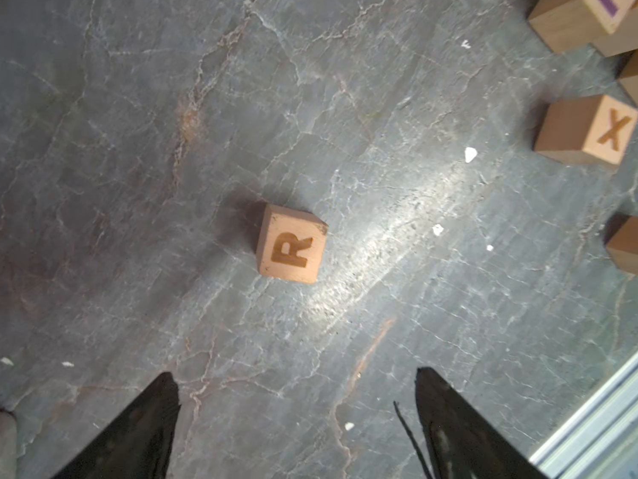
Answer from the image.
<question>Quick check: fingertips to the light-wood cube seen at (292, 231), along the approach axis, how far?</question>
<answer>0.062 m</answer>
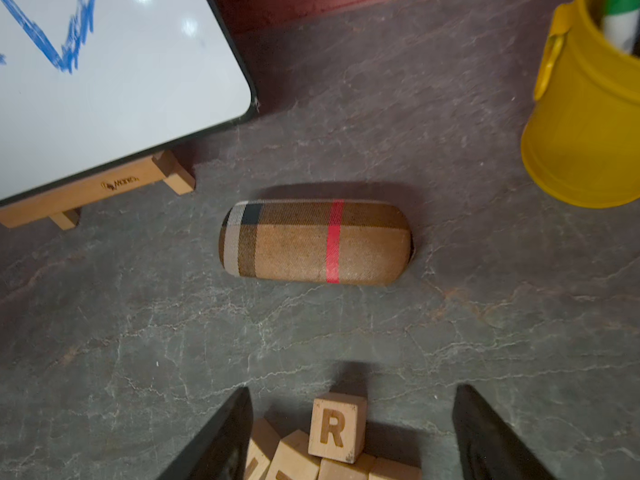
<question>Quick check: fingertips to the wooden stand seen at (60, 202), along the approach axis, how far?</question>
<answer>0.211 m</answer>
